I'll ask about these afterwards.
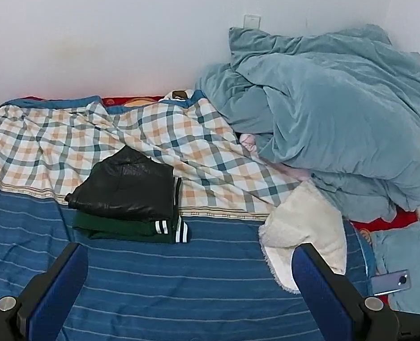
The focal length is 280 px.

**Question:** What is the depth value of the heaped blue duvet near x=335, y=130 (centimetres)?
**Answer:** About 77.9 cm

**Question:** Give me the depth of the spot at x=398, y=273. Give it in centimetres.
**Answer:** About 72.1 cm

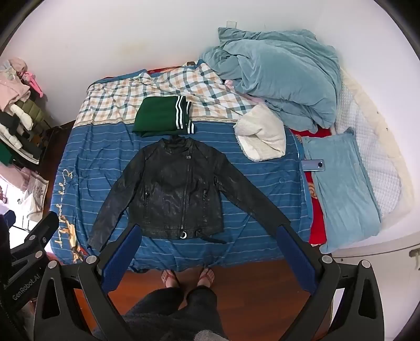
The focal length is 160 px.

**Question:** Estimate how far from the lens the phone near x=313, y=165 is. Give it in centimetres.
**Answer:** About 77.3 cm

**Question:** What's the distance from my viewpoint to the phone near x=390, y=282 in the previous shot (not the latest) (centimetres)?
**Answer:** About 71.0 cm

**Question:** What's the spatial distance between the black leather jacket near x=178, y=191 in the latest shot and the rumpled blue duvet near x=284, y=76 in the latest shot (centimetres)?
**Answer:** About 79.9 cm

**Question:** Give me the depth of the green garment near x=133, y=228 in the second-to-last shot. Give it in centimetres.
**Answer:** About 73.6 cm

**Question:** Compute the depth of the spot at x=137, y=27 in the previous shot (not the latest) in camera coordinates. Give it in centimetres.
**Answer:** About 105.1 cm

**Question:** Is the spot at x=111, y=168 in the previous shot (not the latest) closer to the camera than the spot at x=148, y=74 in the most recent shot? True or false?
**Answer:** True

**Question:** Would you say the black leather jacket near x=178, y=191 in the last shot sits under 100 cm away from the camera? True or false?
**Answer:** True

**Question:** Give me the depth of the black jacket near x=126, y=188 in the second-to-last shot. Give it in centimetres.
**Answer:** About 76.9 cm

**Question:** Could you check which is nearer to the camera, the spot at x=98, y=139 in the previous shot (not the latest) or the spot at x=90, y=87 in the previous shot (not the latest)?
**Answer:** The spot at x=98, y=139 in the previous shot (not the latest)

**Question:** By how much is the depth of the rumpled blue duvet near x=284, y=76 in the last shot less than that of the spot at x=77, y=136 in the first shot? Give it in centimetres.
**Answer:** 36.5 cm

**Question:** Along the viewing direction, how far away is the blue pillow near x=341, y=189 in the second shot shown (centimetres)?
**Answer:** About 66.5 cm

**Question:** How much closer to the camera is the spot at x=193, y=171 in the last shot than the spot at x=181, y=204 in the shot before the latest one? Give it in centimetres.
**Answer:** 12.3 cm

